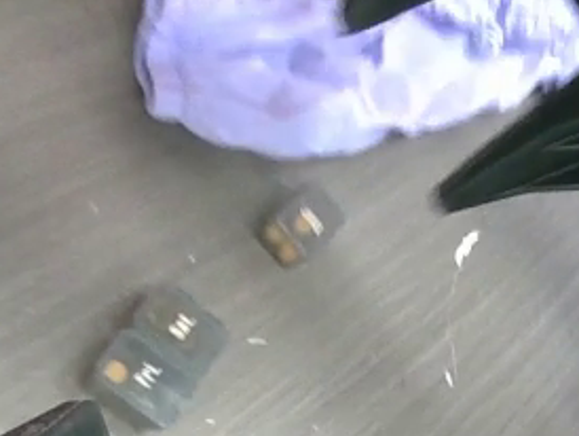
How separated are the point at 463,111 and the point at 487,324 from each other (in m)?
0.143

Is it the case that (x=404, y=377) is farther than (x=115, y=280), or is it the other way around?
(x=404, y=377)

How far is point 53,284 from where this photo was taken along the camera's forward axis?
0.365 meters

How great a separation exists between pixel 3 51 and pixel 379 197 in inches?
8.36

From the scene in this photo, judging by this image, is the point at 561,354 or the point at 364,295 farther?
the point at 561,354

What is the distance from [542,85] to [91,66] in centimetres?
34.0

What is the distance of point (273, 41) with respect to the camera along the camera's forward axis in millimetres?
459

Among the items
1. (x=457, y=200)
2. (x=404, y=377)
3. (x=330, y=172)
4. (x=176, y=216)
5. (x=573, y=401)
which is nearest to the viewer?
(x=457, y=200)

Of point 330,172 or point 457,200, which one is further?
point 330,172

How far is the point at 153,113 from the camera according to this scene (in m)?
0.407

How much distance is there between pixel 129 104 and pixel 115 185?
46 mm

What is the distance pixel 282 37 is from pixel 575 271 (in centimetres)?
26.0

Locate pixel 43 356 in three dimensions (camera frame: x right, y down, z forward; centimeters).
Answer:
(-10.2, 5.8, 34.8)

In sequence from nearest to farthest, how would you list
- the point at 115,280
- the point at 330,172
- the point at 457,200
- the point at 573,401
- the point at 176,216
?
the point at 457,200
the point at 115,280
the point at 176,216
the point at 330,172
the point at 573,401

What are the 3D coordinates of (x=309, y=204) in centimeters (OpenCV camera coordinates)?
(1.1, -0.6, 42.8)

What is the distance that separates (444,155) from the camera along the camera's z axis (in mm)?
533

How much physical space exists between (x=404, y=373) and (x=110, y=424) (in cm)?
16.8

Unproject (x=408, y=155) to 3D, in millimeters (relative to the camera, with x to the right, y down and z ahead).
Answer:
(74, -38, 515)

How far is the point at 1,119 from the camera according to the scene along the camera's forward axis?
0.384 meters

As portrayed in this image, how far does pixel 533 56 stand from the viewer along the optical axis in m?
0.574

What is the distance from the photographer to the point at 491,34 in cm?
55.5

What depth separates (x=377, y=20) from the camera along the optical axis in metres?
0.293

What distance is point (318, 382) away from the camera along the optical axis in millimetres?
415
